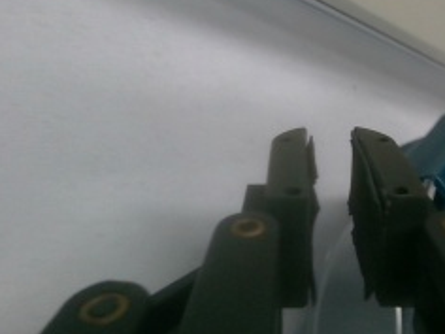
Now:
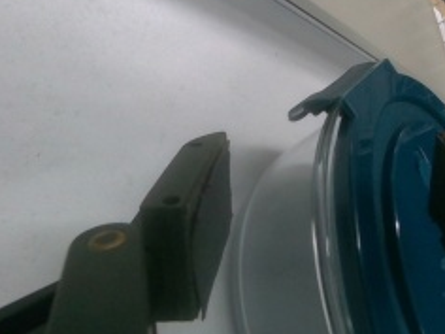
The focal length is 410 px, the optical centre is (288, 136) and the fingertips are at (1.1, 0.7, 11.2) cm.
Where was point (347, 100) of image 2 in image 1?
[443, 178]
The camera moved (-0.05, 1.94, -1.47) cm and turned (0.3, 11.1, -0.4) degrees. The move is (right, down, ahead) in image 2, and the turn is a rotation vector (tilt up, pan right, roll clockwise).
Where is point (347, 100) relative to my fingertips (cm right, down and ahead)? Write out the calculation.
Match in image 1: (443, 178)
Lens distortion: small
Without the rotation = (443, 178) rotated by (-0.3, -11.1, 0.4) degrees = (357, 179)
Parallax in y = 179 - 100 = 79 px
Pixels from centre = 179 - 136 = 43 px
Depth = (focal length * move down - pixels from centre * move ahead) / parallax = (410 * 1.94 - 43 * (-1.47)) / 79 = (795.4 - (-63.21)) / 79 = 858.61 / 79 = 10.9 cm
Right of the camera = (x - centre x) * depth / focal length = (347 - 288) * 10.9 / 410 = 1.6 cm
Down from the camera = (y - centre y) * depth / focal length = (100 - 136) * 10.9 / 410 = -1.0 cm
From the fingertips = (right, down, depth) - fingertips = (1.6, -1.0, 10.9) - (1.1, 0.7, 11.2) = (0.5, -1.7, -0.3) cm
Is that point where the fingertips would close? maybe
